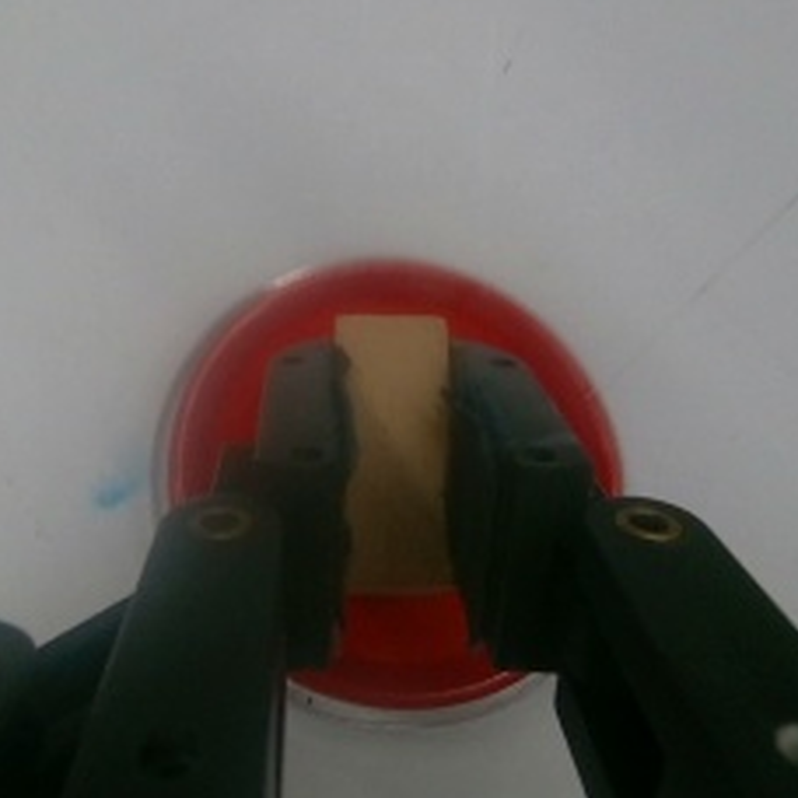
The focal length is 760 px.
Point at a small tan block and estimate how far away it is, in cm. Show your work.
Position in the image: (393, 425)
Opposite edges: (391, 316), (395, 592)
Span in pixels = √((395 − 391)² + (592 − 316)²) = 276 px
True span ≈ 3.7 cm
Depth = focal length × true span ÷ span in pixels = 760 × 3.7 ÷ 276 = 10.2 cm
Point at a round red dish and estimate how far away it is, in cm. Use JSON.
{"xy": [243, 376], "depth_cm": 13.1}
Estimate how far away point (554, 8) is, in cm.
18.9
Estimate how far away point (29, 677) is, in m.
0.060
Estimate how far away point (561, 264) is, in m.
0.163
